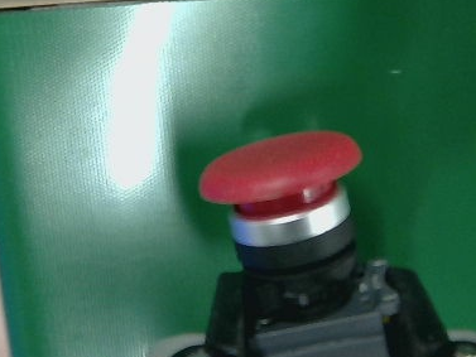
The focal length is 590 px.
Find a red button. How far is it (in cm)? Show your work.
Location: (294, 168)
Edge pixels: (201, 195), (360, 155)
Size in pixels = sqrt((360 - 201)**2 + (195 - 155)**2) = 164 px
Physical size ~ 4.3 cm
Distance = focal length * physical size / size in pixels = 590 * 4.3 / 164 = 15.5 cm
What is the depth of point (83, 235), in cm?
18.3
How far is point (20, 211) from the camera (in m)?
0.182
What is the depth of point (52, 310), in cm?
18.7
